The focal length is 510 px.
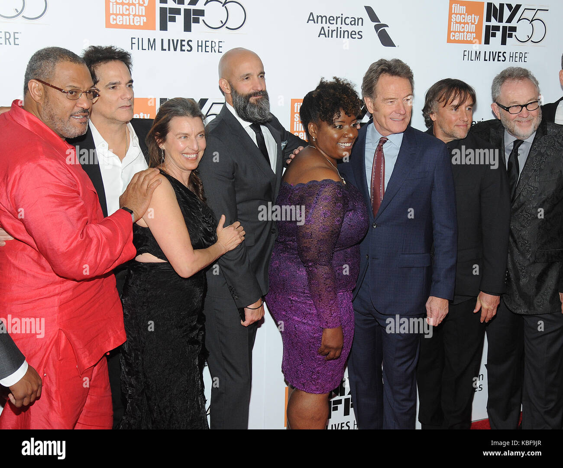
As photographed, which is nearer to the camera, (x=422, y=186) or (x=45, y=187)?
(x=45, y=187)

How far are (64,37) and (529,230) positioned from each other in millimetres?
2781

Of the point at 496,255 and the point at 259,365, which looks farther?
the point at 259,365

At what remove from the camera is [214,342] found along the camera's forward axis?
268 cm

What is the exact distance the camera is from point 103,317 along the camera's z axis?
222 cm

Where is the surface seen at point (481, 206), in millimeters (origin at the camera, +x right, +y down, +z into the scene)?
(1100, -151, 2832)

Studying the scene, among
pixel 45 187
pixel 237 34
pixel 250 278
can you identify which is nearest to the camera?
pixel 45 187

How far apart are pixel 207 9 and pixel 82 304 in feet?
6.14

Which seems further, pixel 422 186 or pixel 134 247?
pixel 422 186

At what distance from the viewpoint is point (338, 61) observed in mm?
3295

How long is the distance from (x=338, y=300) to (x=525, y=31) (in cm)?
259

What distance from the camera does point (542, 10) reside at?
3670 millimetres

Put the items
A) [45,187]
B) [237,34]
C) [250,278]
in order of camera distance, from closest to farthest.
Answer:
1. [45,187]
2. [250,278]
3. [237,34]

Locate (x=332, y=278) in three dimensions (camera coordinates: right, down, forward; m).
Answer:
(0.23, 0.20, 2.32)

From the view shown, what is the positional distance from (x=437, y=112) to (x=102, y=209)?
191 centimetres

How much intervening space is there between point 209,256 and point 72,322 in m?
0.62

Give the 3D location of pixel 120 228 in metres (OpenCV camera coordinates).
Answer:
(-0.64, -0.02, 2.05)

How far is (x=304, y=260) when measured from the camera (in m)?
2.31

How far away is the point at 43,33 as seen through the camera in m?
2.78

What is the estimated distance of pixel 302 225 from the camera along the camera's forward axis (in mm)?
2252

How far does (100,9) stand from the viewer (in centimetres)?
284

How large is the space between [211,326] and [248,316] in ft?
0.73

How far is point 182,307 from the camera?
2.30 m
